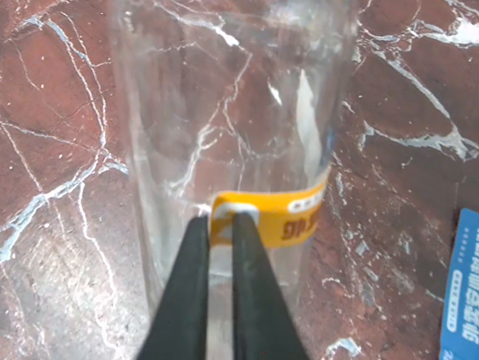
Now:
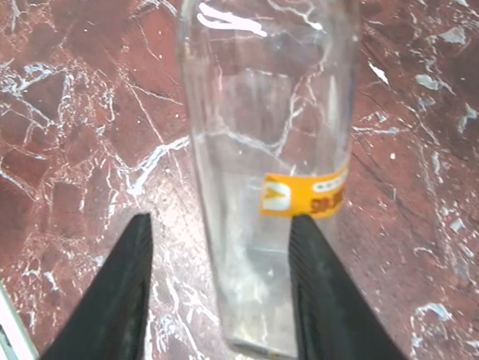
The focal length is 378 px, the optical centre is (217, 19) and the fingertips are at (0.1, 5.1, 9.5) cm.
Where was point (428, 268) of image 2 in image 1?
[336, 300]
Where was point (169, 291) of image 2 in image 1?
out of view
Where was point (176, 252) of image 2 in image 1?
[54, 329]
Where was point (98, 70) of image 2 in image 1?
out of view
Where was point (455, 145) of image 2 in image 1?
[356, 164]
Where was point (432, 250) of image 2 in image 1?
[339, 279]
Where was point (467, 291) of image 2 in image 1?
[374, 318]
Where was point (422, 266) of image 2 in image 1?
[331, 299]
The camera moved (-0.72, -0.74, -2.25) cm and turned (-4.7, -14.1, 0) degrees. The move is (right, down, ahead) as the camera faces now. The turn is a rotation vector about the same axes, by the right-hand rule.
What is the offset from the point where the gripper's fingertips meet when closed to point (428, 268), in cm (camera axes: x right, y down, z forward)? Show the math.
Match in image 1: (336, 300)
Lens distortion: small
With the camera's turn undone = (336, 300) rotated by (4.7, 14.1, 0) degrees = (438, 283)
Shift in y = 283 − 268 = 15 px
Pixels from centre = 283 − 19 = 264 px
Depth = (focal length × move down − pixels from centre × move ahead) / shift = (378 × (-0.74) − 264 × (-2.25)) / 15 = (-279.72 − (-594)) / 15 = 314.28 / 15 = 21.0 cm
Right of the camera ≈ 11.8 cm
Down from the camera ≈ 12.9 cm
From the fingertips = (right, down, depth) − fingertips = (11.8, 12.9, 21.0) − (0.1, 5.1, 9.5) = (11.7, 7.8, 11.5) cm
Is that point where the fingertips would close? no
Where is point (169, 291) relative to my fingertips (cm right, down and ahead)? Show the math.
Match in image 1: out of view, so can't triangulate
Depth ≈ 25.3 cm
Right of the camera ≈ -3.2 cm
Down from the camera ≈ 17.0 cm
From the fingertips = (right, down, depth) − fingertips = (-3.2, 17.0, 25.3) − (0.1, 5.1, 9.5) = (-3.3, 11.9, 15.8) cm
Is that point where the fingertips would close? no
